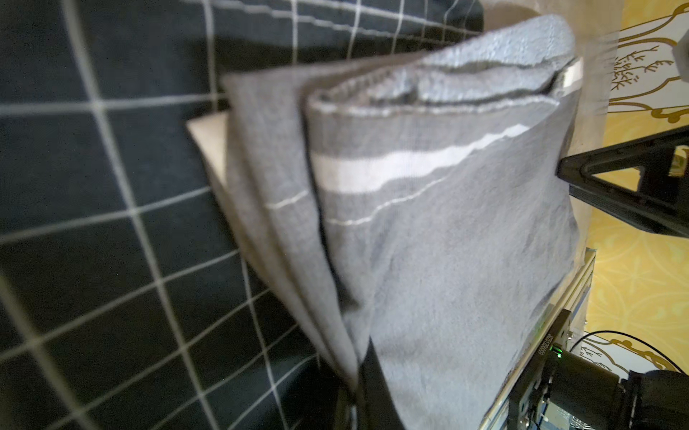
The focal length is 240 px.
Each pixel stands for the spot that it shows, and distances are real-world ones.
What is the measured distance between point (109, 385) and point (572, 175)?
248 millimetres

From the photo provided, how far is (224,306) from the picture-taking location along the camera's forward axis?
63 millimetres

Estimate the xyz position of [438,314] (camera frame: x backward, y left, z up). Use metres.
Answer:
(-0.113, -0.043, -0.046)

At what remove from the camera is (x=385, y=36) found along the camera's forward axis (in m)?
0.073

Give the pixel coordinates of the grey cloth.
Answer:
(447, 242)

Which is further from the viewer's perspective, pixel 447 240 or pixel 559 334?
pixel 559 334

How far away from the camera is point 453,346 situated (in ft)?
0.423

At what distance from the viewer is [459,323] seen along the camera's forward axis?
12.7cm

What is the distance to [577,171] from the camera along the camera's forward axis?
0.552 ft

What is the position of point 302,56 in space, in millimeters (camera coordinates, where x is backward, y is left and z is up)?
(-61, 11, 37)

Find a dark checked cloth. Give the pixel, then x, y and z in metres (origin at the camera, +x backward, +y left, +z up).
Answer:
(93, 186), at (-0.044, 0.046, 0.004)

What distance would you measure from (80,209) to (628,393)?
44.4 cm

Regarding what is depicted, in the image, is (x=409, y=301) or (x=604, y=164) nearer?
(x=409, y=301)

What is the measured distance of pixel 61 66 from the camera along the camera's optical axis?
3.9 centimetres

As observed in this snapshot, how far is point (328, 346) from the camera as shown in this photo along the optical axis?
0.232 ft

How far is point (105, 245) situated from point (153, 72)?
0.033 metres

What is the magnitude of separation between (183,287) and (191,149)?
0.030 meters

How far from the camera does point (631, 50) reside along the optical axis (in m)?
0.402
